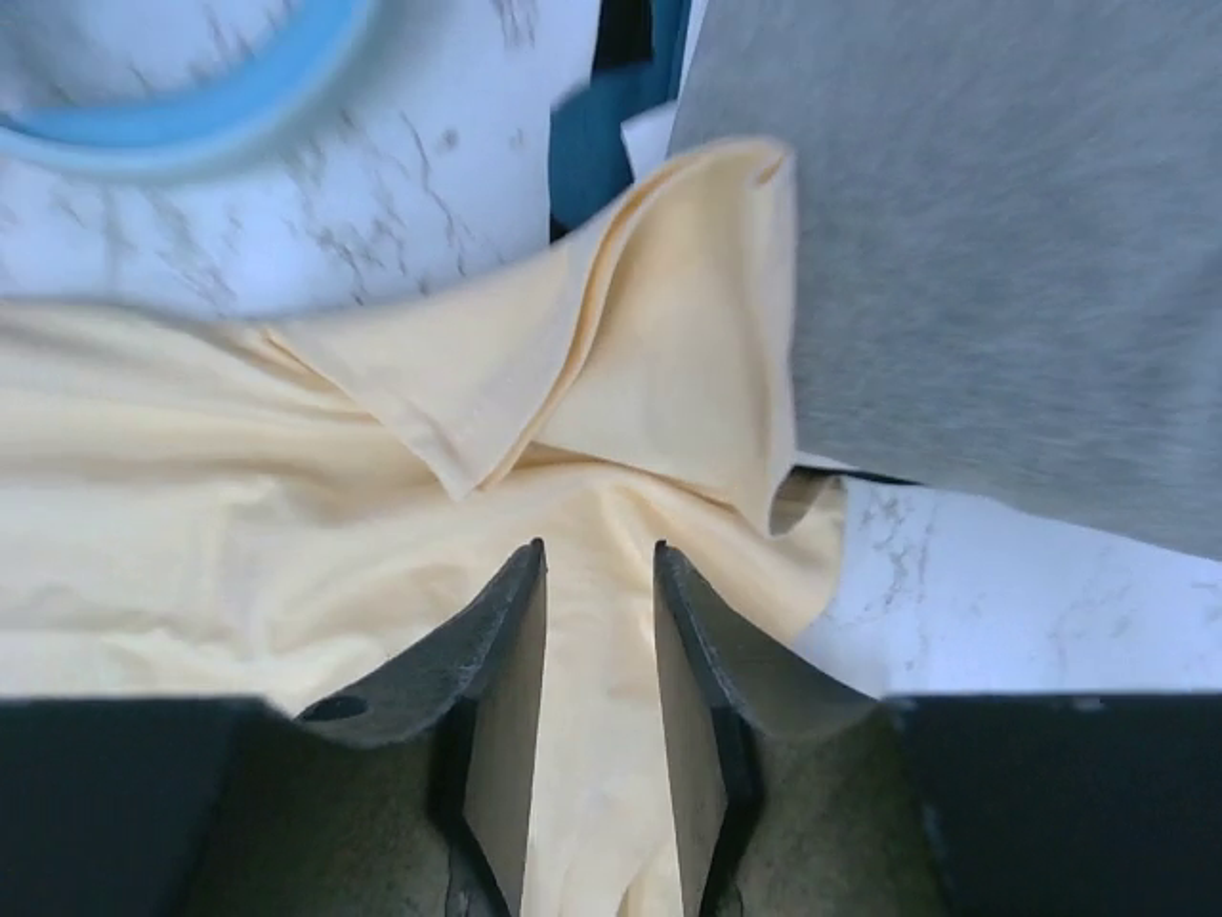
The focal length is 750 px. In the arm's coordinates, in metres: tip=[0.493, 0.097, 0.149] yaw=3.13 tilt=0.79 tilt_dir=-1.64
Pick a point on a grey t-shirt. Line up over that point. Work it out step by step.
Grey t-shirt: at (993, 249)
Going straight down, the gripper lands at: (580, 487)
Gap right in the image ≈ 0.103 m
Gap up in the image ≈ 0.071 m
Image right, in the arm's axes = (cos(yaw), sin(yaw)) = (cos(3.13), sin(3.13)) = (-1.000, 0.012)
Image up, in the arm's axes = (-sin(yaw), cos(yaw)) = (-0.012, -1.000)
Move = gap right · image right + gap up · image up = 0.103 · (-1.000, 0.012) + 0.071 · (-0.012, -1.000) = (-0.104, -0.070) m
Target = tip + move = (0.493, 0.097) + (-0.104, -0.070) = (0.389, 0.027) m
Length of the move = √((-0.104)² + (-0.070)²) = 0.125 m
Lined up already (within 0.02 m)? 0.125 ≥ 0.02, so no
